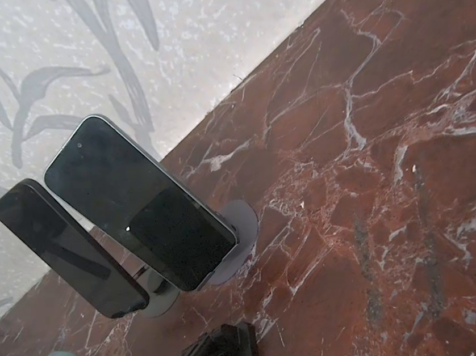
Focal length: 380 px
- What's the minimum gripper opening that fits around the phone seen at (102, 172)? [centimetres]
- 6.8 cm
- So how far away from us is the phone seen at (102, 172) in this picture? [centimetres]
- 29.7 cm
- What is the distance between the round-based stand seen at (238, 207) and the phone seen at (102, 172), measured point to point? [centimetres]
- 13.8 cm
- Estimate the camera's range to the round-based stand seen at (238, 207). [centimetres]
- 39.9 cm
